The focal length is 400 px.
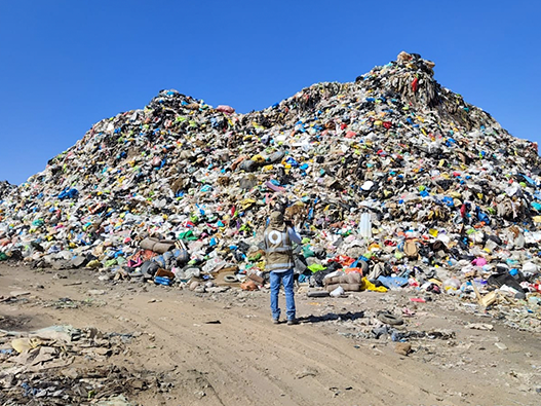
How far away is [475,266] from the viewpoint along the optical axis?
7550mm

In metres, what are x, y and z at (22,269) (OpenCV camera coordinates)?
(-5.70, 1.53, 8.92)

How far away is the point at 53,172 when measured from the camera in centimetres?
1637

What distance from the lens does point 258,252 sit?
329 inches

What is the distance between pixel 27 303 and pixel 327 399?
484 centimetres

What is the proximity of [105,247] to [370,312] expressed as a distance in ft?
22.4

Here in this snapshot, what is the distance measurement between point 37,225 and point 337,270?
940cm

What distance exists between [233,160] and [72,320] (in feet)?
26.1

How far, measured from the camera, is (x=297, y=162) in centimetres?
1165

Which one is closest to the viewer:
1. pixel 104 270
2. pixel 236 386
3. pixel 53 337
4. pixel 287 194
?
pixel 236 386

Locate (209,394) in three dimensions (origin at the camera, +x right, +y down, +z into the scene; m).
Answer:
(-0.46, 1.46, 3.06)

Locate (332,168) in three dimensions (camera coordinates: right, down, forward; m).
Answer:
(1.66, -0.95, 11.09)

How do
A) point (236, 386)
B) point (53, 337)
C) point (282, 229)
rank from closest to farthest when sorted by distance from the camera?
1. point (236, 386)
2. point (53, 337)
3. point (282, 229)

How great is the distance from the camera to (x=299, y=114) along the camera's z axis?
1661cm

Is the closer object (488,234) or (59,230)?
(488,234)

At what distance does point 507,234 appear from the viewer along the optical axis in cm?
882

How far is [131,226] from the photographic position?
10461 mm

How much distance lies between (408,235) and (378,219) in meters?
0.90

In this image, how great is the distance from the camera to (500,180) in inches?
423

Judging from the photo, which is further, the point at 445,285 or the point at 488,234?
the point at 488,234

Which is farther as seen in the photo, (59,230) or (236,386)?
(59,230)

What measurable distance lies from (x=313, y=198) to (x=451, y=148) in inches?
197

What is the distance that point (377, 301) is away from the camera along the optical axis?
6152 millimetres
